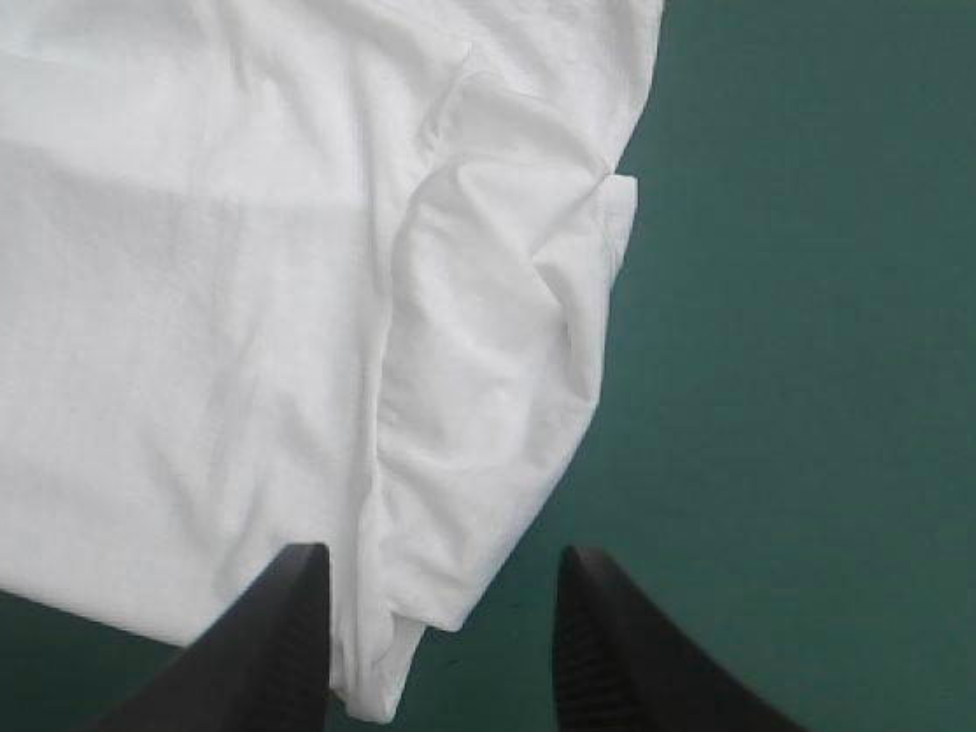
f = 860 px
**Quick sanity check: is the white cloth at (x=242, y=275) closer than 31 centimetres to the end effector tips? Write 1 for yes and 0 for no.**
1

